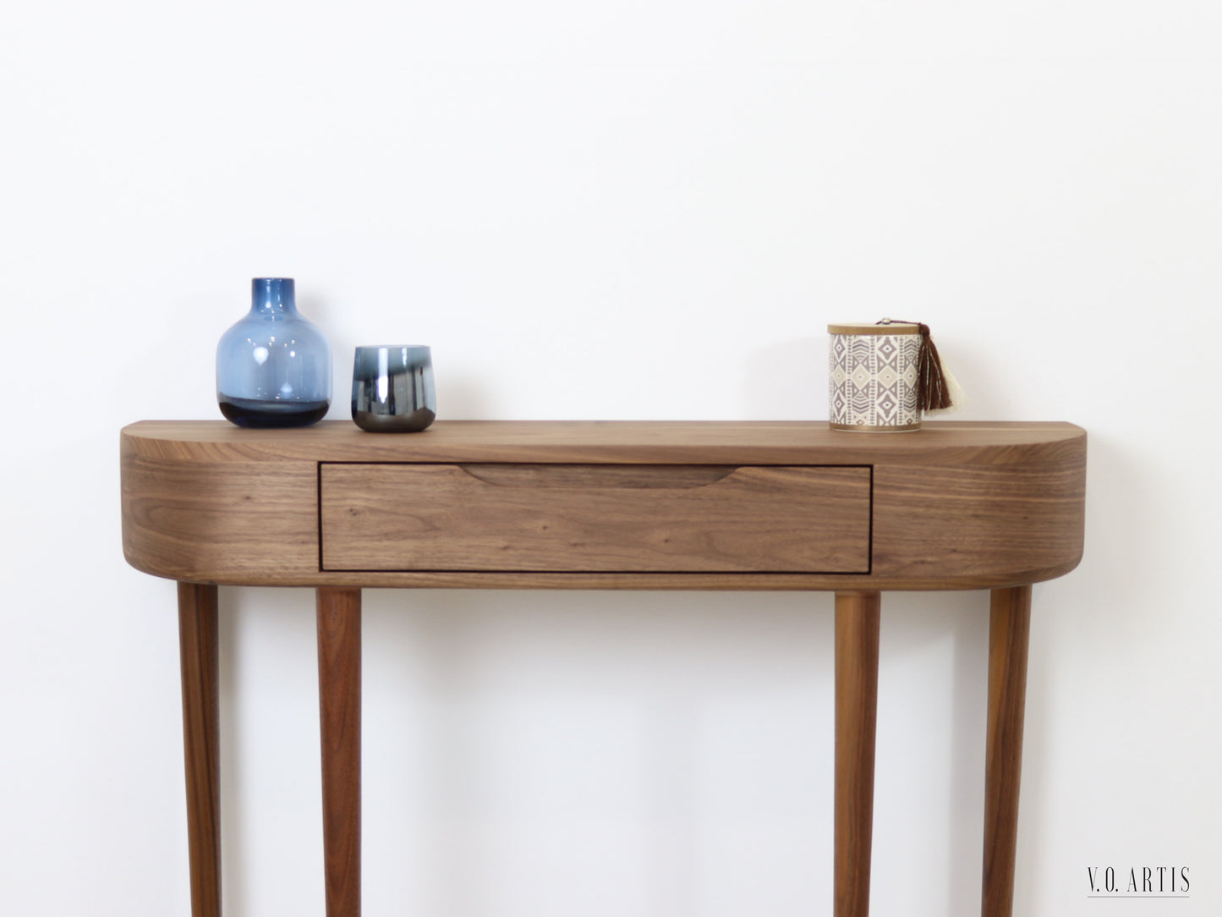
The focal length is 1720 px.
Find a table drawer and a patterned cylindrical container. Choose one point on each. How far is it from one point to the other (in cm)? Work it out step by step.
Table drawer: at (593, 516), depth: about 167.6 cm
Patterned cylindrical container: at (874, 376), depth: about 179.5 cm
Gap in the image plane: about 32.4 cm
Depth gap = 179.5 - 167.6 = 11.9 cm
Total distance = sqrt(gap in the image plane^2 + depth gap^2) = sqrt(32.4^2 + 11.9^2) = 34.5 cm
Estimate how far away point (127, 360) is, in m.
1.957
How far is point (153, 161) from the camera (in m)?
1.930
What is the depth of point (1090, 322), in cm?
192.1
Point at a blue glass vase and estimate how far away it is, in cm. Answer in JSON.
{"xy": [272, 362], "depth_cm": 181.9}
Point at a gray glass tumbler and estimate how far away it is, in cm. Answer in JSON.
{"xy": [392, 389], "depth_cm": 176.9}
